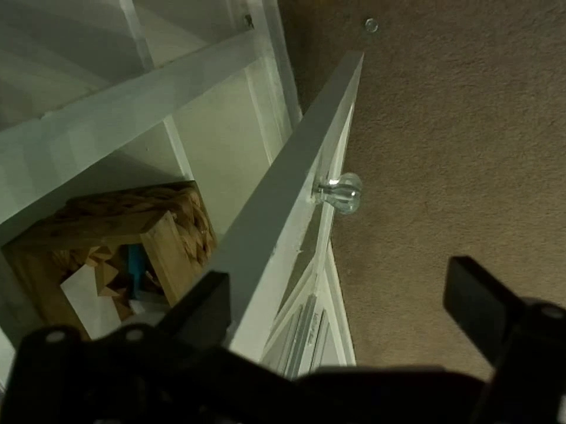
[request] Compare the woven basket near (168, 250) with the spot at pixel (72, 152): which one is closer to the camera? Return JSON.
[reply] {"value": "spot at pixel (72, 152)"}
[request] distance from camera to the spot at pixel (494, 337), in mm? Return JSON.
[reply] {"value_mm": 133}
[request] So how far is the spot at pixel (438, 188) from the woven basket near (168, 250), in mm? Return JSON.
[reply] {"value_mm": 566}
